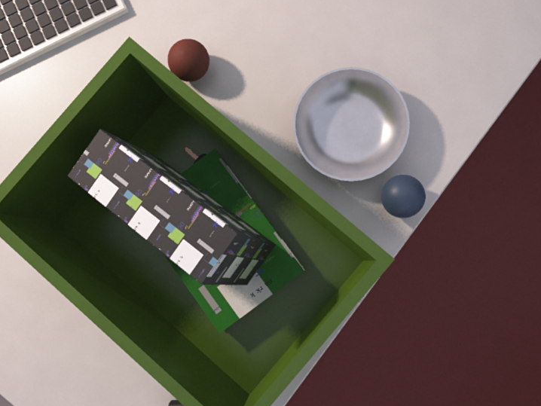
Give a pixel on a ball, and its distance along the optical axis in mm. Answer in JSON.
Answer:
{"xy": [403, 196], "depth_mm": 714}

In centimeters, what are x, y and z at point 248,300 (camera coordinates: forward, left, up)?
(73.9, 2.9, -12.6)

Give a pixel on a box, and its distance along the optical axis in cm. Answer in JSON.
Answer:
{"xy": [171, 212], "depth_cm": 60.2}

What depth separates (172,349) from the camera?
0.683 m

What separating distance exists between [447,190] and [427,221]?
108mm

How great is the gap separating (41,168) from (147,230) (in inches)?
6.15

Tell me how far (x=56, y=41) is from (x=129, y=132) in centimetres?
17.4

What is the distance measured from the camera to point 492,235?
5.381ft

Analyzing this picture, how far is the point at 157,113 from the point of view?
80.5cm

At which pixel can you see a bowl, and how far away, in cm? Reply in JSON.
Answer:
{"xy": [351, 123], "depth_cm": 78.2}

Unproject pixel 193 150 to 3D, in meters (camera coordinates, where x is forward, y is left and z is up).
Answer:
(0.796, 0.107, 0.073)

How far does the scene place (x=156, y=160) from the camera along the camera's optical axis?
0.721 meters

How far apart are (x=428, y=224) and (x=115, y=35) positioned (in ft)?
3.662

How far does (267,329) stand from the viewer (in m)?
0.763

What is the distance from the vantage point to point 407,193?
0.714 m

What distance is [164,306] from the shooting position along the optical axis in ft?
2.547

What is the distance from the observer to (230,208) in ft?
2.469
